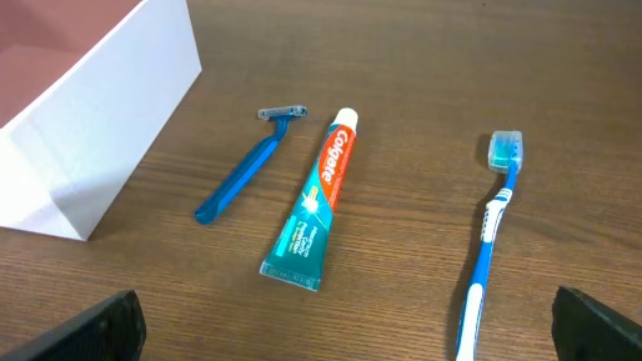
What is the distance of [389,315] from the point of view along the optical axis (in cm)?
22.9

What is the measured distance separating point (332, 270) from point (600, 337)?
18.0 centimetres

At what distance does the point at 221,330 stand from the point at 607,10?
1.860ft

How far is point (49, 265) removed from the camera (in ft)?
0.818

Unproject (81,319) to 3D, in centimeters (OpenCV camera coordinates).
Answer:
(-4.5, 2.6, 8.0)

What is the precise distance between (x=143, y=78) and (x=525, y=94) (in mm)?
323

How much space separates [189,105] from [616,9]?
0.525 meters

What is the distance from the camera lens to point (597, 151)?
0.315 m

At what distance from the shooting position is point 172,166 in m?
0.302

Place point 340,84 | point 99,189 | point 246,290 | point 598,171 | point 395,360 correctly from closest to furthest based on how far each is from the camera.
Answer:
point 395,360, point 246,290, point 99,189, point 598,171, point 340,84

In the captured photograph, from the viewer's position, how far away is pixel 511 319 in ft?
0.746

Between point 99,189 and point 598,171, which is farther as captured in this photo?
point 598,171

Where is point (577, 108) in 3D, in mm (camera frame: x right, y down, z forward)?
(233, -65, 352)

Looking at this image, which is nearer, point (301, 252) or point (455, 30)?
point (301, 252)

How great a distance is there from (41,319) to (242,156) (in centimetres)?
15.5

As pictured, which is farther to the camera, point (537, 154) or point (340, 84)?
point (340, 84)

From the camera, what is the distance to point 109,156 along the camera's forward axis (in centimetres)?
26.4

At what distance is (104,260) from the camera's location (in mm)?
252

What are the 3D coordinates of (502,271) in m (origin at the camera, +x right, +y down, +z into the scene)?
(0.112, 0.056, 0.247)

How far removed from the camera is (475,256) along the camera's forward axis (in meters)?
0.254

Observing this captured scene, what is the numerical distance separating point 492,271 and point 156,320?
0.197 metres

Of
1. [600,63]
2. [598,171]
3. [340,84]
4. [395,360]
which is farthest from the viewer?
[600,63]

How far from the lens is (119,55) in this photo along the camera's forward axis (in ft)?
0.830
